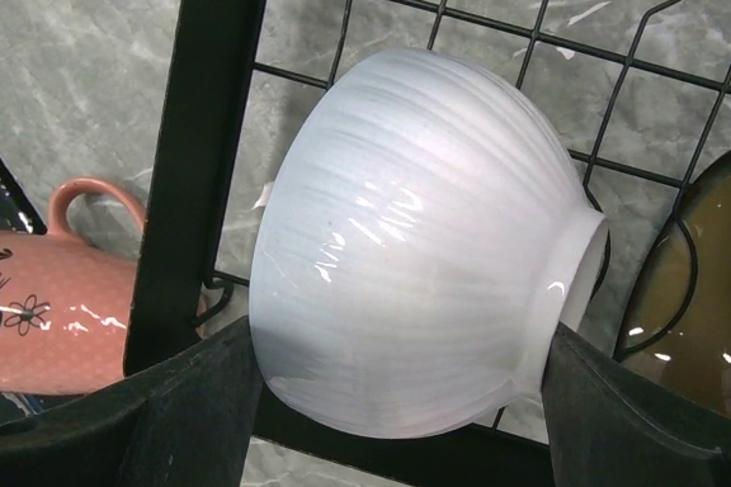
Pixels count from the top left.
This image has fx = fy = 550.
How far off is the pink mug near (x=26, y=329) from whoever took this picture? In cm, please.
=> Approximately 21.3cm.
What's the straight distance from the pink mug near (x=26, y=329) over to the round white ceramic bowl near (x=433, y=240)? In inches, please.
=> Approximately 7.3in.
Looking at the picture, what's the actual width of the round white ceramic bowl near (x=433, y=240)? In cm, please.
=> Approximately 8.2cm.
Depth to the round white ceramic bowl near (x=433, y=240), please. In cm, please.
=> Approximately 12.0cm.
